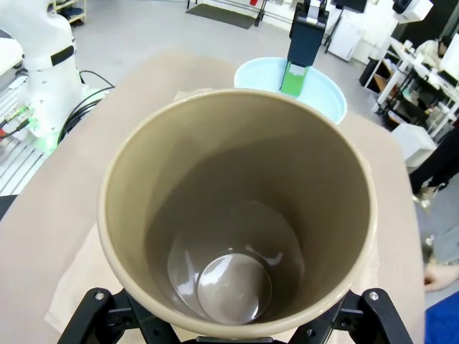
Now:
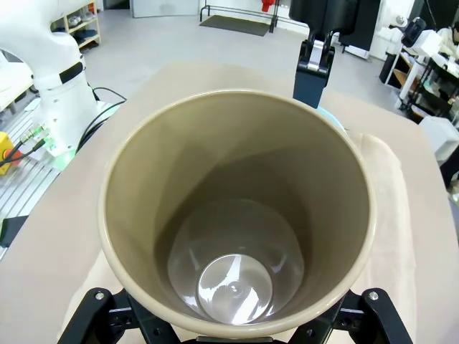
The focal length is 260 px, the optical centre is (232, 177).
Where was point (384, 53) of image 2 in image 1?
[366, 57]
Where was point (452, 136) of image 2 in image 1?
[426, 144]
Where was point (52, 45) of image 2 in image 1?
[47, 26]
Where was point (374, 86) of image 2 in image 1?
[353, 88]
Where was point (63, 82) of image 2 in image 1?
[53, 65]
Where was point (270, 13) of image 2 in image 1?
[258, 7]
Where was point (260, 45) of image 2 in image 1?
[246, 38]
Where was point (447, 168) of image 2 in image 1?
[417, 175]
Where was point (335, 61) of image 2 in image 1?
[317, 60]
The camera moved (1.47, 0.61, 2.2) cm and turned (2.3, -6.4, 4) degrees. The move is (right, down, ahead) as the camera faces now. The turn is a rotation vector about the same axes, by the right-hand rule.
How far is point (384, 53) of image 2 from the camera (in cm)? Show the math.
Same point in image 1: (366, 57)
Lens distortion: too large to triangulate
Depth ~ 292.8 cm
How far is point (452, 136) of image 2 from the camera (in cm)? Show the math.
Same point in image 1: (426, 144)
Lens distortion: too large to triangulate
Depth ~ 152.3 cm
